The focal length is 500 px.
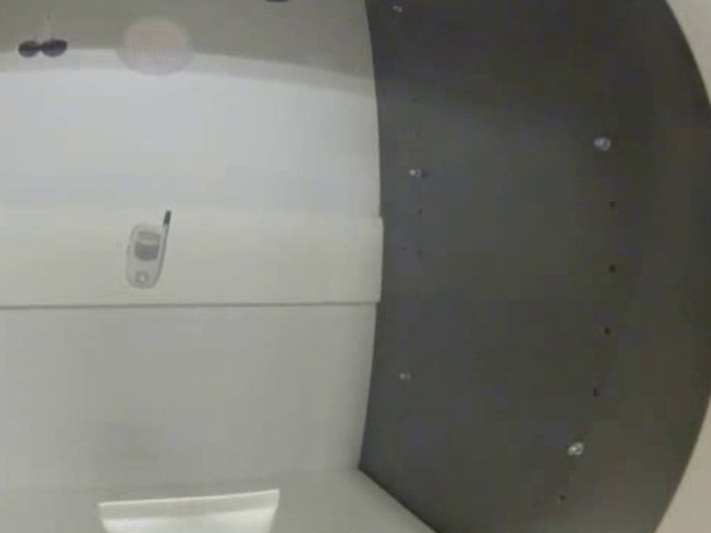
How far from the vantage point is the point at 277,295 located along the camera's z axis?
0.39 meters

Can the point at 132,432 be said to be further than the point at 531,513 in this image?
Yes

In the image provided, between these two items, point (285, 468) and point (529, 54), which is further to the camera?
point (285, 468)

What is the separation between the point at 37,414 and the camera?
0.30m

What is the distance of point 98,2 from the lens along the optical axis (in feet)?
1.08

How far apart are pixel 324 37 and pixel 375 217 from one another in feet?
0.66

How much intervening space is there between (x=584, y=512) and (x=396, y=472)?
201 millimetres

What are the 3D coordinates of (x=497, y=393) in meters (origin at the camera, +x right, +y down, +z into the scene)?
(0.095, 0.086, 0.295)

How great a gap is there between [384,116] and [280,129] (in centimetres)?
9.1

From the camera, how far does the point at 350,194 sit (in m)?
0.43

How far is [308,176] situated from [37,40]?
0.27 metres

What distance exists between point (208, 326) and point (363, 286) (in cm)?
14.0

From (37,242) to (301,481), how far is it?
32.6cm

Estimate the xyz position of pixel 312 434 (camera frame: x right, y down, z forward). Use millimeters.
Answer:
(-32, 168, 410)

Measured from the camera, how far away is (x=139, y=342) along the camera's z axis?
0.34 m

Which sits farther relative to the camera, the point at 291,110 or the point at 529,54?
the point at 291,110

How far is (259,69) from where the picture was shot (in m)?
0.39

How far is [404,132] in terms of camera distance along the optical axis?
0.39 m

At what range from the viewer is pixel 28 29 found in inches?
11.88

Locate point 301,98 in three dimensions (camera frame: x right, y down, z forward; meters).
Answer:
(-0.038, -0.169, 0.411)

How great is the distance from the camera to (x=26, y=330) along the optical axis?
300 millimetres
